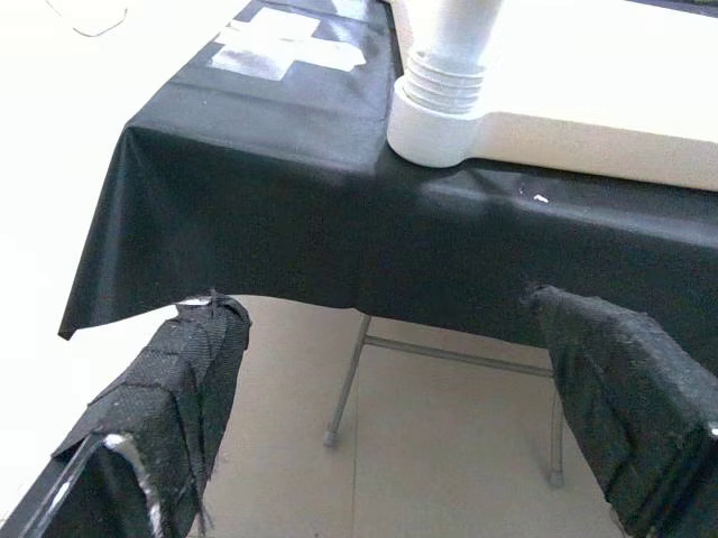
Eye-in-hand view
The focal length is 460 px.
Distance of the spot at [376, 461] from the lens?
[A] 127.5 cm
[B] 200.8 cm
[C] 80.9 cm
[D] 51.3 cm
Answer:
[C] 80.9 cm
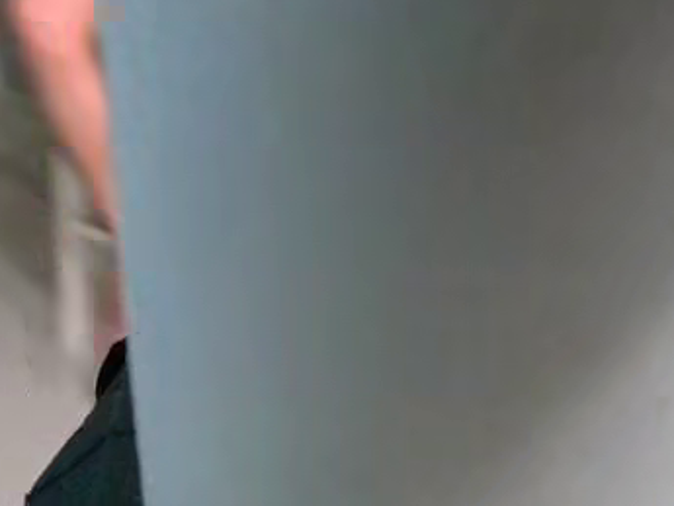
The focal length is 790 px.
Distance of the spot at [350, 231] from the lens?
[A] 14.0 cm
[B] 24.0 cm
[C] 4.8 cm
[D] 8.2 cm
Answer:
[C] 4.8 cm
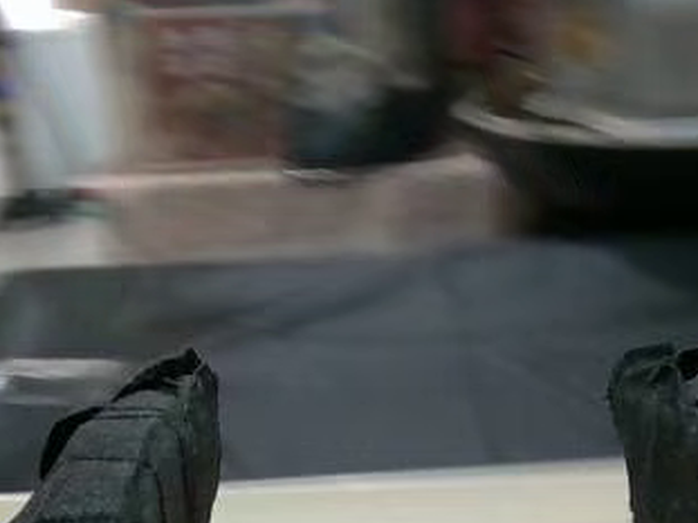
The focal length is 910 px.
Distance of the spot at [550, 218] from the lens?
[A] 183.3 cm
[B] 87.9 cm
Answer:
[B] 87.9 cm
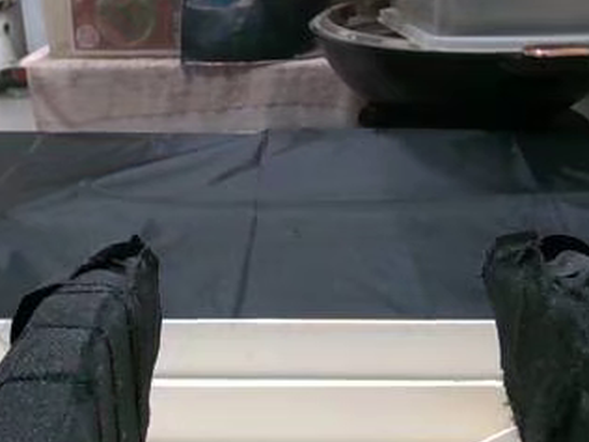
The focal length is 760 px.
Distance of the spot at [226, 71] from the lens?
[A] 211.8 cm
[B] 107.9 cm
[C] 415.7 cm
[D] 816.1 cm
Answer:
[B] 107.9 cm
